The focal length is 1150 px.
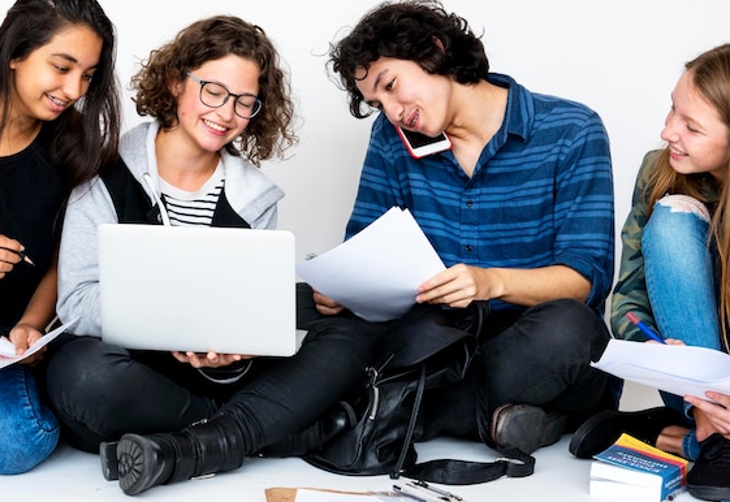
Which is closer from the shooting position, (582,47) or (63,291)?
(63,291)

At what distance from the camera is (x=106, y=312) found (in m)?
2.22

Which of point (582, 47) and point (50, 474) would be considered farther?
point (582, 47)

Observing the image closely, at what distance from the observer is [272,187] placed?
8.75 feet

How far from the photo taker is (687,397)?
2254 mm

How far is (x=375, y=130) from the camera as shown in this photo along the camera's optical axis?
2.87 meters

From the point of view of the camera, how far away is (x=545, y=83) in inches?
140

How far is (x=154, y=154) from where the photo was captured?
254cm

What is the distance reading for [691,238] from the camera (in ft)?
7.76

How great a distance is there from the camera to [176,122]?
2.61 meters

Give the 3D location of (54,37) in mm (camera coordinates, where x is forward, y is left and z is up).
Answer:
(2386, 645, 444)

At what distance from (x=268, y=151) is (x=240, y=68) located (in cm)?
24

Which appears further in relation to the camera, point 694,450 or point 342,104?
point 342,104

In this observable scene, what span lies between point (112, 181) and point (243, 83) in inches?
14.2

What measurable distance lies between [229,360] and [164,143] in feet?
1.93

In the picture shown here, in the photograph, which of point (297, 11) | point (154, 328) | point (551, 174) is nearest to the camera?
point (154, 328)

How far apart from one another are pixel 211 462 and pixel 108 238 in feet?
1.55

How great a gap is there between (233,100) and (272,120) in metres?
0.16

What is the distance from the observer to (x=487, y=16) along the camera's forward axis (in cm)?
352

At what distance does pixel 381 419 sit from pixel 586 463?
1.55 ft

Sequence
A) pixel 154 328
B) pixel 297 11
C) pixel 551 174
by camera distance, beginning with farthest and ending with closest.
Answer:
pixel 297 11
pixel 551 174
pixel 154 328

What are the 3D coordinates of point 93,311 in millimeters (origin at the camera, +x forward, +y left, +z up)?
(2357, 557, -124)

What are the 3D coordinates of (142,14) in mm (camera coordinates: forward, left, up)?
(3343, 647, 686)
